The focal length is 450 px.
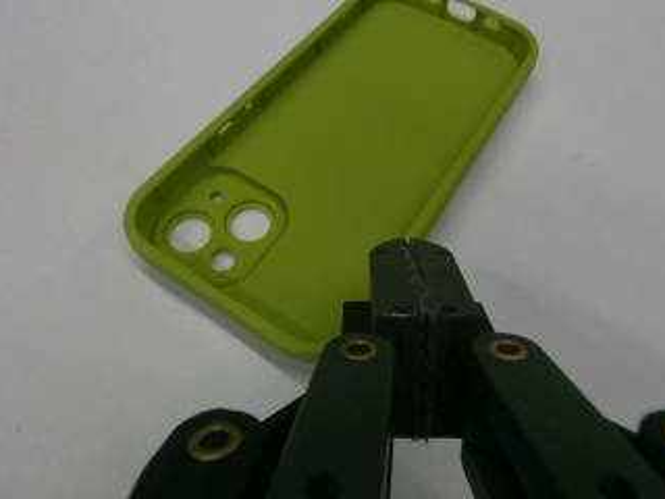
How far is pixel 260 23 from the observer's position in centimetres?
18.7

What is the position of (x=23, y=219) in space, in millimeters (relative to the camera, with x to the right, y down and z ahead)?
(-93, -9, 145)

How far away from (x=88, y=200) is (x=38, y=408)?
6.2cm

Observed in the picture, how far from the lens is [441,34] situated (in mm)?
183

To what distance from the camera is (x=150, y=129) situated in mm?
161

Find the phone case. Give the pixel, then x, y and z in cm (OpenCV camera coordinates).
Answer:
(346, 169), at (0.5, -2.7, 15.2)

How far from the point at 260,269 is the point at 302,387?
0.04 meters

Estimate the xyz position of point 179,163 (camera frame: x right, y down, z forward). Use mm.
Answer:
(-46, -26, 143)

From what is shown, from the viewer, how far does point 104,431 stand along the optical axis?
116mm

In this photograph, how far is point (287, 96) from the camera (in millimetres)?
167

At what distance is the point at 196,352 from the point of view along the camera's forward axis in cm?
12.5

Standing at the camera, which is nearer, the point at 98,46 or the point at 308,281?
the point at 308,281

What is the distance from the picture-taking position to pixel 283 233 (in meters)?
0.14

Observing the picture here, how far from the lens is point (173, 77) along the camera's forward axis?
0.567ft

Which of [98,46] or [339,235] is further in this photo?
[98,46]

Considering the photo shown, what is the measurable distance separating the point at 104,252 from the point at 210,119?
58 mm

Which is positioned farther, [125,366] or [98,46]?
[98,46]

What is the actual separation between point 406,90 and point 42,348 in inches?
5.59
